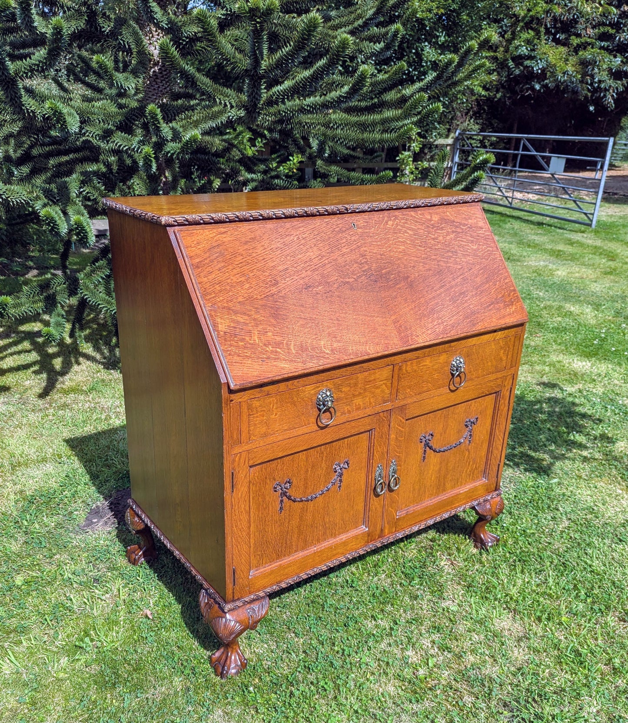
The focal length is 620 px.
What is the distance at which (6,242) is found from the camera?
5.53m

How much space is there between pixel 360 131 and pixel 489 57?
11355mm

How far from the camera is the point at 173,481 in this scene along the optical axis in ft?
8.63

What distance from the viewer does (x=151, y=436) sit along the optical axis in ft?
8.94

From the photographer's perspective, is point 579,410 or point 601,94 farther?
point 601,94

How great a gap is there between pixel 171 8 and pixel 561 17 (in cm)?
1375

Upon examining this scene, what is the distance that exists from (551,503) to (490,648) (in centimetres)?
131

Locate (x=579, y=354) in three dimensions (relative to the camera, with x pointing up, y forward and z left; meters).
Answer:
(0.06, 6.05, -2.60)

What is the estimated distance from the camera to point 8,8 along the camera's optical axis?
350 centimetres

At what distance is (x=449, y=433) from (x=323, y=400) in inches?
34.5

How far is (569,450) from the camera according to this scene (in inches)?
174

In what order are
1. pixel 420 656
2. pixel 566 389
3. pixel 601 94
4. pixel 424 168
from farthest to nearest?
pixel 601 94 > pixel 424 168 > pixel 566 389 > pixel 420 656

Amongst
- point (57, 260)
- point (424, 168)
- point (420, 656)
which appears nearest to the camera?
point (420, 656)

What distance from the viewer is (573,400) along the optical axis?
5121 mm

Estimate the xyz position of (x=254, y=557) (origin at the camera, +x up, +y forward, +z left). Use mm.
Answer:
(-771, 2443, 235)

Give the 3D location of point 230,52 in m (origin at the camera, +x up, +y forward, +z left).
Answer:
(1.91, 3.83, 0.51)

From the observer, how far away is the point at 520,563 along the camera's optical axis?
10.8 feet

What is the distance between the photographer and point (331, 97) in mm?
4344

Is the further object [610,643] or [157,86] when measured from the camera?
[157,86]

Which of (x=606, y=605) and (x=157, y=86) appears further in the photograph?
(x=157, y=86)

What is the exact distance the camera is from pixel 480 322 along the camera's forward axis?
2.77 meters

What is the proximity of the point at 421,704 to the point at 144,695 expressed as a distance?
3.65ft

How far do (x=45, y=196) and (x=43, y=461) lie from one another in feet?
5.84
